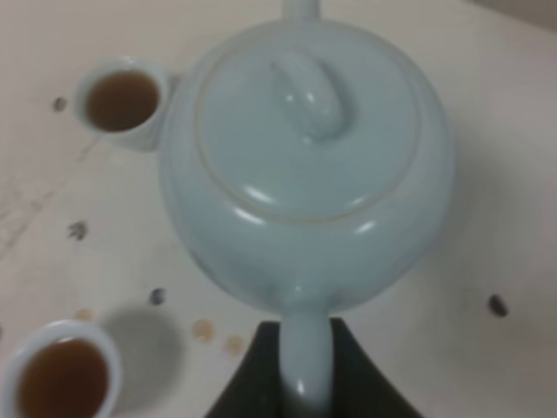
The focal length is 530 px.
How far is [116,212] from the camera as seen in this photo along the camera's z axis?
32.5 cm

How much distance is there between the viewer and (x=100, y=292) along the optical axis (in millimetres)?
304

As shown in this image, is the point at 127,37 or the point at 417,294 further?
the point at 127,37

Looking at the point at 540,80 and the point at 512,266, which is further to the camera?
the point at 540,80

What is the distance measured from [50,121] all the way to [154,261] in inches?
5.01

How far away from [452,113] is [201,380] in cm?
22.1

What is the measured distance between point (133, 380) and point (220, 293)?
0.06 m

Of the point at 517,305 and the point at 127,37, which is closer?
the point at 517,305

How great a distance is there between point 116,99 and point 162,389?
0.560 ft

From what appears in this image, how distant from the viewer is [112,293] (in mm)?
304

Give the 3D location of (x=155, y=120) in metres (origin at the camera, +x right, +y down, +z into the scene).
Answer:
(-0.072, -0.052, 0.307)

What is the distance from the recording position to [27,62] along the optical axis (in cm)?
37.7

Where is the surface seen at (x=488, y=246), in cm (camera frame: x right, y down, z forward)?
(11.8, 2.0, 30.2)

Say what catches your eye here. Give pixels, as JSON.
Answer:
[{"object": "teapot", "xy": [305, 165]}]

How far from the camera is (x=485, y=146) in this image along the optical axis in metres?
0.33

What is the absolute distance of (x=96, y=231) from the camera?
1.050ft

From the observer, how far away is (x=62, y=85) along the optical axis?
36.7cm

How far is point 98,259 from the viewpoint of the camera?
31.3cm
